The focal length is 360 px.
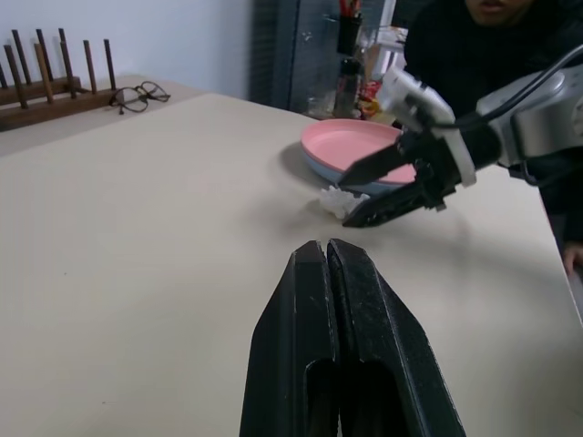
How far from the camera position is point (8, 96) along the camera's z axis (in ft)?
1.69

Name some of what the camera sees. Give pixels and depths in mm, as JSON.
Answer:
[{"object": "blue plate", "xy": [321, 169], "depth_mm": 425}]

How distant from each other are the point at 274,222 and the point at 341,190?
0.268ft

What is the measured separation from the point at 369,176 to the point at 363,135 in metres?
0.24

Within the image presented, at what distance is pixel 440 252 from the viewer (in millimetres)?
341

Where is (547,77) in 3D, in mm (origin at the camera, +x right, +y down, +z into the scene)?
(188, -107, 262)

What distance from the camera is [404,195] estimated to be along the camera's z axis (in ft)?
1.03

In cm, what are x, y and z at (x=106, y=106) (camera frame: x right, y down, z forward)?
(-30.9, -18.9, 57.9)

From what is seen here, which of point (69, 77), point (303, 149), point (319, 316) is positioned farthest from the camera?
point (69, 77)

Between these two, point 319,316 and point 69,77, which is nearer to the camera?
point 319,316

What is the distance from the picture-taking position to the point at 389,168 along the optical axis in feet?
1.07

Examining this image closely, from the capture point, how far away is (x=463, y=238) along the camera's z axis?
1.206ft

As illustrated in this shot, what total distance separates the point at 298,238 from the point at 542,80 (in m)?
0.23

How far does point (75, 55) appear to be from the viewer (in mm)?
624

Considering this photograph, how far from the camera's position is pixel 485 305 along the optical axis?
0.946 ft

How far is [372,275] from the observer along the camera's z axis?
0.246 feet

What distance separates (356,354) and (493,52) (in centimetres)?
99.4

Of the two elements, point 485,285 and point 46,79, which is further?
point 46,79
